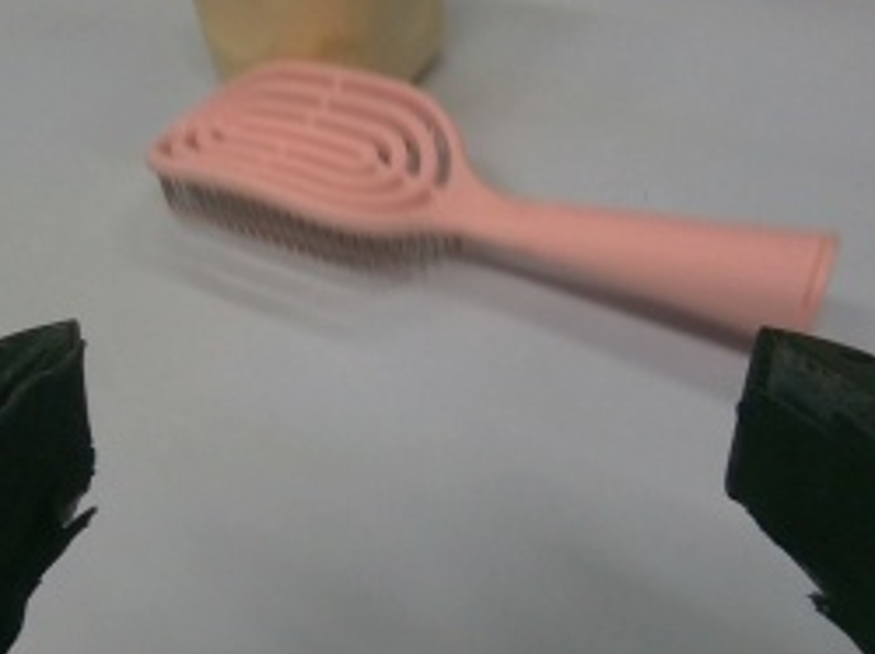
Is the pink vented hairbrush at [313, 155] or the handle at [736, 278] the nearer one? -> handle
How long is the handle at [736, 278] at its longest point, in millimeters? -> 92
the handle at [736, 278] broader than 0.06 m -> nope
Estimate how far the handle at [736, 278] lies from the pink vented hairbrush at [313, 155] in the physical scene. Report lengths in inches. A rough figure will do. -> 5
